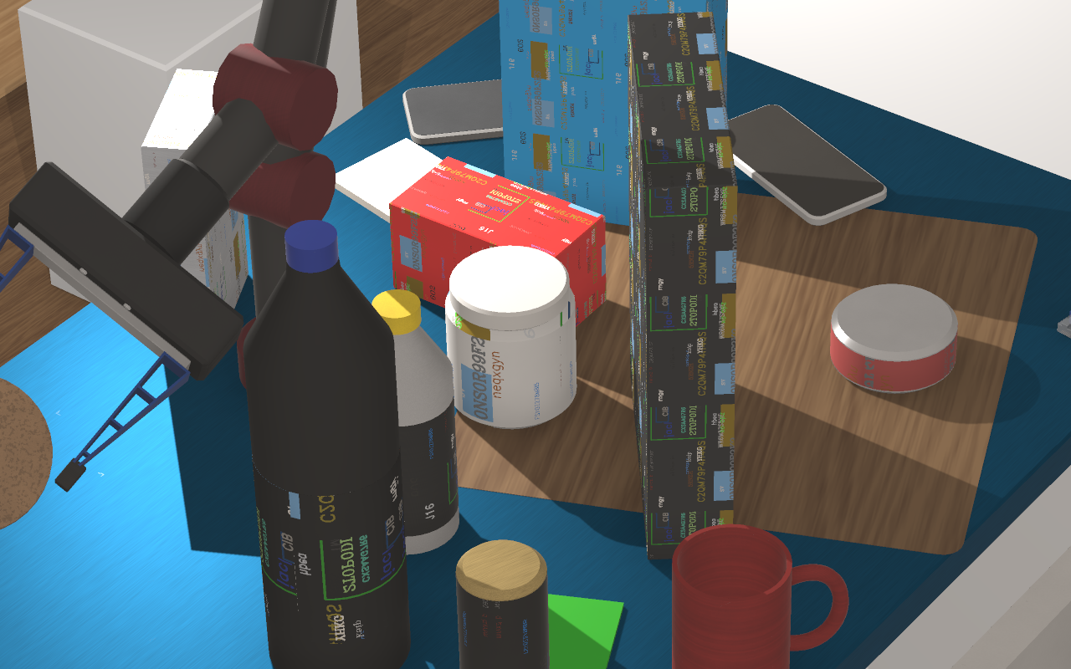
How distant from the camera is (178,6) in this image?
3.936m

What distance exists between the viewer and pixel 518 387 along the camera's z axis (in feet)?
8.094

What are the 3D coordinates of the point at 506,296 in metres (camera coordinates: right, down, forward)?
(-0.019, -0.025, 2.451)

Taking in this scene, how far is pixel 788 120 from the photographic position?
2.770m

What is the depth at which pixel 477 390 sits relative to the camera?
8.123ft

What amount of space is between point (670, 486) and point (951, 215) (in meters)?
0.435

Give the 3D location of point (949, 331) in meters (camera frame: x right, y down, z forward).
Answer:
(0.277, -0.002, 2.513)

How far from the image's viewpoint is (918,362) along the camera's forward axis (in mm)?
2498

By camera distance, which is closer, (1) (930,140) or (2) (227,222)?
(2) (227,222)

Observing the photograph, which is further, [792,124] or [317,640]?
[792,124]

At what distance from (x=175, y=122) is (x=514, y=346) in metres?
0.274

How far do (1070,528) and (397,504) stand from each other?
1054mm

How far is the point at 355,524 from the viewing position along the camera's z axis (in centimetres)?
221.6

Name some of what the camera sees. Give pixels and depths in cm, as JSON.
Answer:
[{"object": "jar", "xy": [511, 337], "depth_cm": 244.5}, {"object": "box", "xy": [489, 218], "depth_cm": 256.4}]

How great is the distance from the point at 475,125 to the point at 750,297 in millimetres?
286

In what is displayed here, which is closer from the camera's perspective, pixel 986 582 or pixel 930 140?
pixel 930 140

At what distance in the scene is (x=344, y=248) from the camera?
2665 millimetres

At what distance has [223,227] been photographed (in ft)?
8.391
